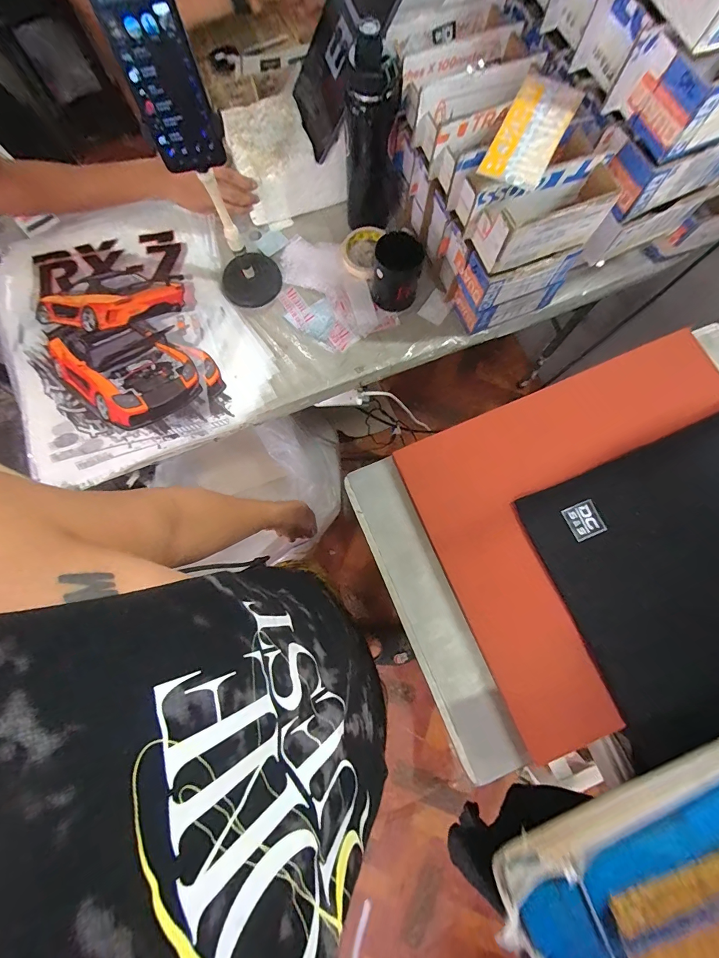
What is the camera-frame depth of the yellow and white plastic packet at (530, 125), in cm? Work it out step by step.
Edges: (557, 81), (505, 182)
Physical span across the line of sight ~ 14.4 cm
Span in the image = sqrt((557 - 505)**2 + (182 - 81)**2) = 114 px
Focal length ~ 390 px
Depth = focal length * physical span / span in the image = 390 * 14.4 / 114 = 49.3 cm
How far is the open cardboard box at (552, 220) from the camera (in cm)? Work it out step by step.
Edges: (474, 250), (618, 195)
Physical span across the line of sight ~ 19.9 cm
Span in the image = sqrt((618 - 474)**2 + (250 - 195)**2) = 154 px
Depth = focal length * physical span / span in the image = 390 * 19.9 / 154 = 50.4 cm
